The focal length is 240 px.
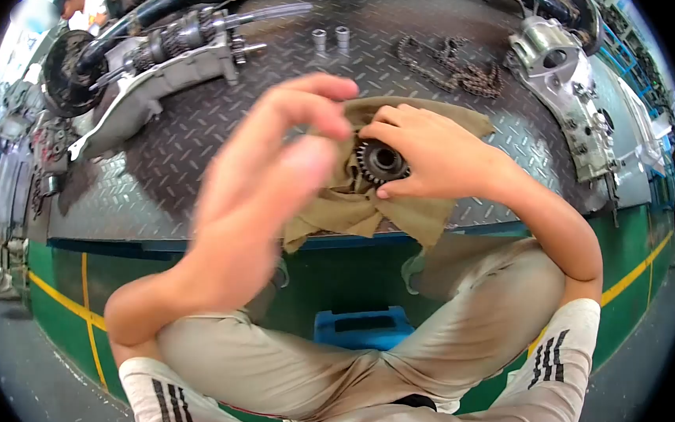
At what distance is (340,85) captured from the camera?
0.134 metres

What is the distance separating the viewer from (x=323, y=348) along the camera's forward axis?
1.439 feet

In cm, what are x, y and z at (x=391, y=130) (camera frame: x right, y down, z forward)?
(5.8, -8.6, 24.4)

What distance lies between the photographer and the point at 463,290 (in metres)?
0.356

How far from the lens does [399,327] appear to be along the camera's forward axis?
69.5 cm

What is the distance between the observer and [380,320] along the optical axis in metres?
0.753

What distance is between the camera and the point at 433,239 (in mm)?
277

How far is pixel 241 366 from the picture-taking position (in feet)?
0.919

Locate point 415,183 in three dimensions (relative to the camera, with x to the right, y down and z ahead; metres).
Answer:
(0.080, -0.028, 0.239)

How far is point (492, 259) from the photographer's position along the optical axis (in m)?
0.327

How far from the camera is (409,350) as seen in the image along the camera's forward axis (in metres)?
0.434
